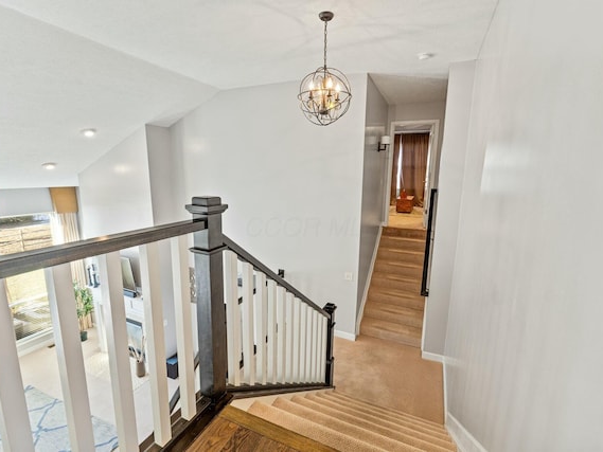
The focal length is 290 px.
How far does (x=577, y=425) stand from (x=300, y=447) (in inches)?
38.2

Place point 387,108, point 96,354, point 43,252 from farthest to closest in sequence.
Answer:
point 96,354 > point 387,108 > point 43,252

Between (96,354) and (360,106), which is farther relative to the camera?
(96,354)

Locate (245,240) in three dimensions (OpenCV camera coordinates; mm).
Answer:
(-859, 229, 4569)

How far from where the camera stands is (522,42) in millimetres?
1373

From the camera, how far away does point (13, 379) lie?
0.76 m

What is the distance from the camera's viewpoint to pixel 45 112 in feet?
11.7

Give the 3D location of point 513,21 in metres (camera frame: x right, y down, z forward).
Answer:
(1.16, -1.11, 1.55)

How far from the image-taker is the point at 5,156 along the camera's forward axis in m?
4.14

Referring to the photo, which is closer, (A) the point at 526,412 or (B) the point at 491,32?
(A) the point at 526,412

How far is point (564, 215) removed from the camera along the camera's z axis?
34.2 inches

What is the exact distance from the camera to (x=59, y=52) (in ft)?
9.29

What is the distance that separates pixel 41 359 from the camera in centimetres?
585

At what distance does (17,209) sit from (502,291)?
769 cm

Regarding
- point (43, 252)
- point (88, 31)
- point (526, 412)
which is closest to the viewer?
point (43, 252)

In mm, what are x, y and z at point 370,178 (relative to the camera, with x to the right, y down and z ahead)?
(984, -677, 4116)

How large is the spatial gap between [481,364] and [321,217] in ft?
8.42

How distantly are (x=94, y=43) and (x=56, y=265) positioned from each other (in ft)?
10.1

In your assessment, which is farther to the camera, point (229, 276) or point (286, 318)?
point (286, 318)

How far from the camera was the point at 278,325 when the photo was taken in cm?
204

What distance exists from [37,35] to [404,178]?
800 centimetres

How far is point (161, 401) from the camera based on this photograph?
3.70ft

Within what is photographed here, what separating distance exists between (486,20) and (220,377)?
121 inches
